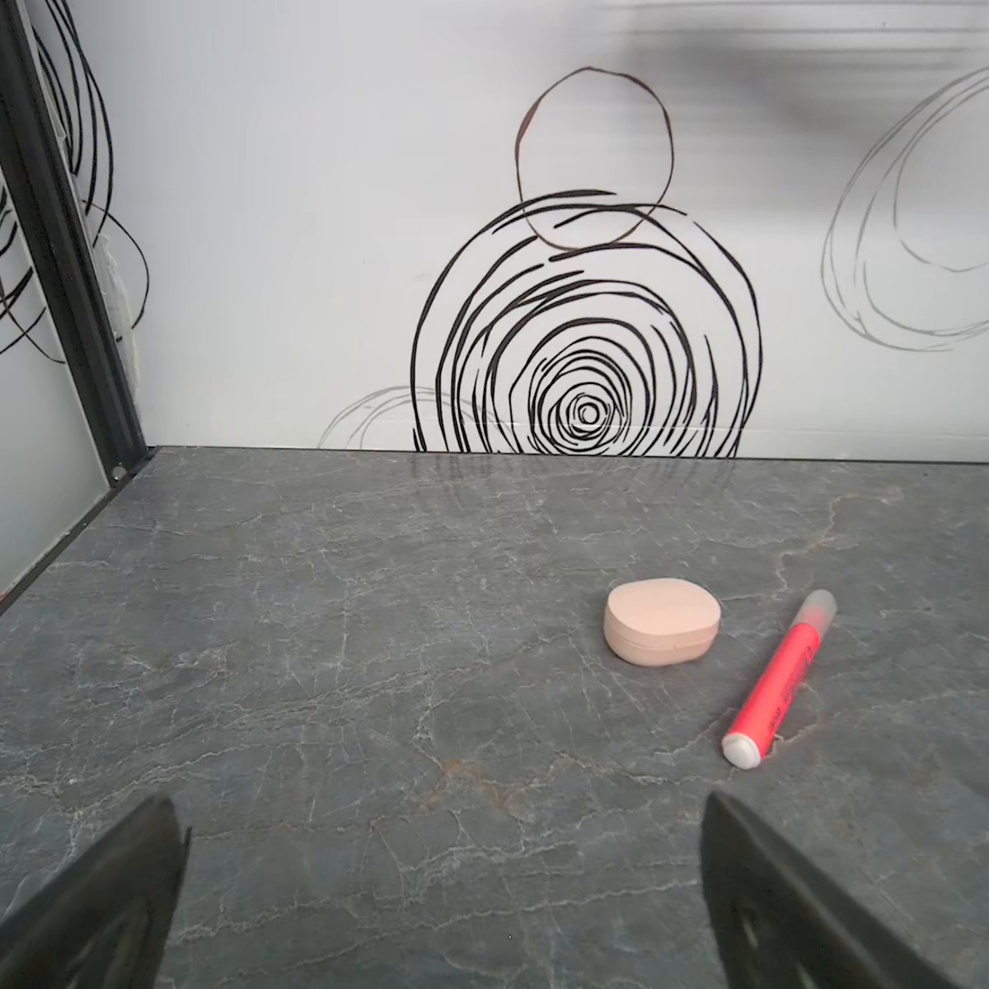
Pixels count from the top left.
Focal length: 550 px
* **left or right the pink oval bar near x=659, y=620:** right
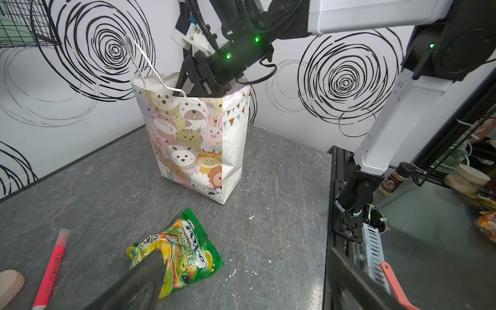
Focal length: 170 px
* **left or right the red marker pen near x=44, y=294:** left
